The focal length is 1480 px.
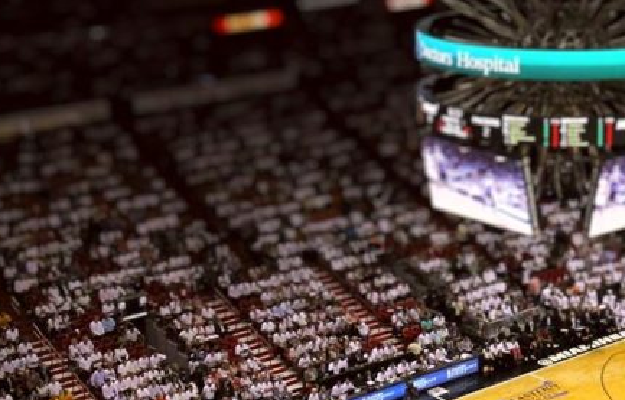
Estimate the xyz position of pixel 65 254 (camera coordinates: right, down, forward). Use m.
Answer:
(-6.99, 1.59, 43.18)

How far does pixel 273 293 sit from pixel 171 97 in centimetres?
1476

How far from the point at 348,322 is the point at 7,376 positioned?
29.3 ft

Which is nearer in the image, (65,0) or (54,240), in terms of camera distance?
(54,240)

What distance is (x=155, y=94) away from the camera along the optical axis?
2123 inches

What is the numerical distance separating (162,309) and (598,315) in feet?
39.3

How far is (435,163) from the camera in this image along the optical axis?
4249 centimetres

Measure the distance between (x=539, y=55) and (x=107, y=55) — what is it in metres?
21.6

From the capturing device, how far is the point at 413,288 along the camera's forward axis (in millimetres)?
42231

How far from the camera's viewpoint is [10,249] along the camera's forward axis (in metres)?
43.3

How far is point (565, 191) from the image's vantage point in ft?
139

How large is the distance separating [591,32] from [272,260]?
37.3 feet

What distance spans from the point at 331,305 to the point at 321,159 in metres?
10.8

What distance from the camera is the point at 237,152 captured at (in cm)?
5098

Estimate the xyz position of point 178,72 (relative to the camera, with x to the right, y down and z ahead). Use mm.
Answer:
(-4848, -4602, 55411)

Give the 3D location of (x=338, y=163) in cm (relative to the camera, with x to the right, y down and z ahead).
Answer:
(89, -122, 5061)

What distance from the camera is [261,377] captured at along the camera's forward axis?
37095mm

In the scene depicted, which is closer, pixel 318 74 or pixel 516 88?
pixel 516 88

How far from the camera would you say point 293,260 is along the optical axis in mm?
43452

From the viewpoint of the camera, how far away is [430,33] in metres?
40.9

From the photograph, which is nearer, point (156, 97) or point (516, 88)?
point (516, 88)
